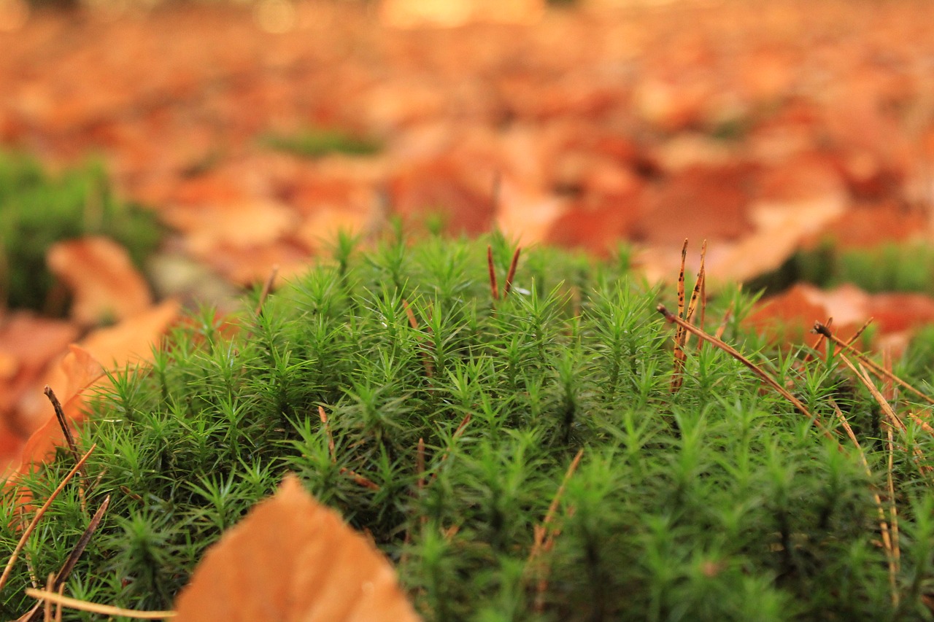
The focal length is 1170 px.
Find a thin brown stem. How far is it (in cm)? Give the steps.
Pixel: (879, 509)
Edge pixels: (832, 399), (897, 604)
Apparent span = sqrt((897 - 832)^2 + (604 - 399)^2) = 215 px
Actual span: about 4.8 cm
Distance from the camera = focal length * actual span / apparent span = 1170 * 4.8 / 215 = 26.1 cm
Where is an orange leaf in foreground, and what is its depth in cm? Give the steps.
Pixel: (293, 569)
Edge pixels: (196, 569), (394, 572)
Apparent span = sqrt((394 - 196)^2 + (572 - 569)^2) = 198 px
Actual span: about 4.2 cm
Distance from the camera = focal length * actual span / apparent span = 1170 * 4.2 / 198 = 24.8 cm
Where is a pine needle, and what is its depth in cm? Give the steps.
Pixel: (95, 606)
Edge pixels: (26, 593), (174, 615)
Apparent span = sqrt((174 - 26)^2 + (615 - 593)^2) = 150 px
Actual span: about 3.4 cm
Distance from the camera = focal length * actual span / apparent span = 1170 * 3.4 / 150 = 26.5 cm
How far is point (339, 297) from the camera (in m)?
0.330
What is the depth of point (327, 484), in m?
0.273
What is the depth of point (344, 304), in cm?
33.5
